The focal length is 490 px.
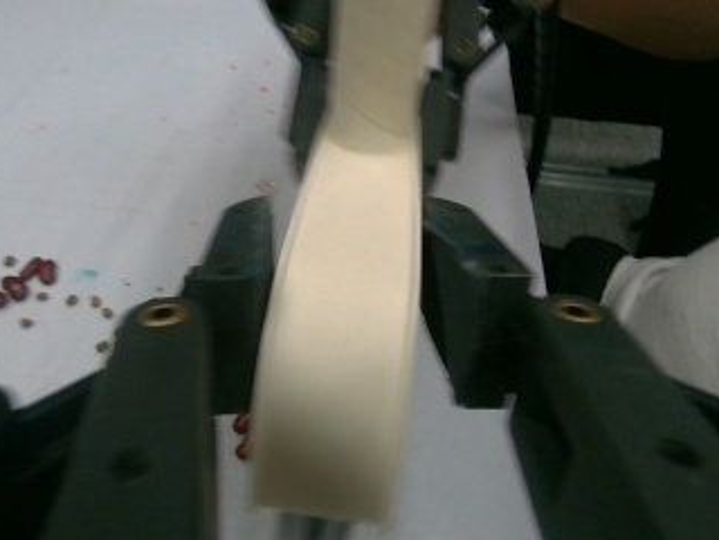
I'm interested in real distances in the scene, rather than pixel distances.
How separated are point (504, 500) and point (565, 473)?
137mm

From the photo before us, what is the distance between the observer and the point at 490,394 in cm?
8.9

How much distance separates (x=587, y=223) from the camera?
47.51 inches

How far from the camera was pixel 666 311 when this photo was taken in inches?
9.78

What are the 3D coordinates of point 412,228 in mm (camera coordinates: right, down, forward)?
(10, -8, 100)

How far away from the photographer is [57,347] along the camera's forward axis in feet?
0.690

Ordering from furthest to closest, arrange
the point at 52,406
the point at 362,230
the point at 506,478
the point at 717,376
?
1. the point at 717,376
2. the point at 506,478
3. the point at 362,230
4. the point at 52,406

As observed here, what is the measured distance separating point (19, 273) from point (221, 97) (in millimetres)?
179

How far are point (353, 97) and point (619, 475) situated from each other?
108 mm

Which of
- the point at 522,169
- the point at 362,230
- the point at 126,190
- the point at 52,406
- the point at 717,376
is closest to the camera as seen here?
the point at 52,406

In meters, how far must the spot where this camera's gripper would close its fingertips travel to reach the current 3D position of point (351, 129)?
0.041

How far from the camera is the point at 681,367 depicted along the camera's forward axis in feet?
0.749

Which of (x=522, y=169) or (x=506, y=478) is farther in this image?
(x=522, y=169)

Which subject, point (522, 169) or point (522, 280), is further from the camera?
point (522, 169)

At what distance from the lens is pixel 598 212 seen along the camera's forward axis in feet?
4.053

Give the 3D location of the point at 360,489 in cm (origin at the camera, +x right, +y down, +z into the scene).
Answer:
(0.0, 4.0, 8.8)

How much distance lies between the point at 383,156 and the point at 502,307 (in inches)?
2.30

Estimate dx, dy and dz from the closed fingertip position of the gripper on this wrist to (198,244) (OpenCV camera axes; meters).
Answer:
(-0.081, -0.009, 0.146)

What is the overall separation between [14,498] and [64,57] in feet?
1.334

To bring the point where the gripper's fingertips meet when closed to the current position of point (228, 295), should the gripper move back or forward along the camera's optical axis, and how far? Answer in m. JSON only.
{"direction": "back", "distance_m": 0.026}

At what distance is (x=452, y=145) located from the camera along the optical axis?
15.5cm

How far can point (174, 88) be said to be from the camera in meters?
0.343

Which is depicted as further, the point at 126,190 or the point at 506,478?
the point at 126,190

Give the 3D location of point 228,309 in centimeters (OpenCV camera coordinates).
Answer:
(-2.3, 0.7, 8.2)

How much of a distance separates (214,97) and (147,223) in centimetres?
12.5

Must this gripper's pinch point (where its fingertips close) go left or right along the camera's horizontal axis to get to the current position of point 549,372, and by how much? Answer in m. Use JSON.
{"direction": "right", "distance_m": 0.032}

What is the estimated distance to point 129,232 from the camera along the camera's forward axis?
0.255m
